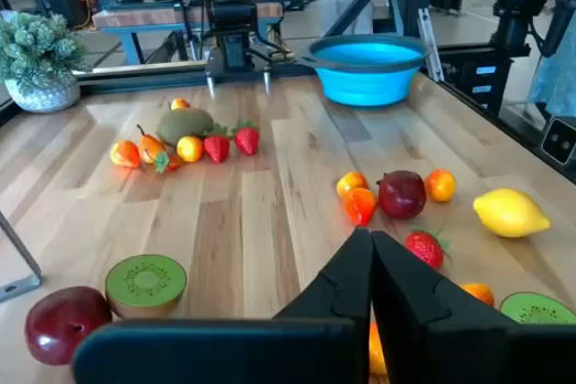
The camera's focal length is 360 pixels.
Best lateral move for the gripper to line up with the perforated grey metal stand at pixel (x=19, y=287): left.
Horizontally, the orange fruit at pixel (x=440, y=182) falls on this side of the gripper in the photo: right
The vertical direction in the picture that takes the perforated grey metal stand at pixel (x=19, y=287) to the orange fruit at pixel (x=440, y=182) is up.
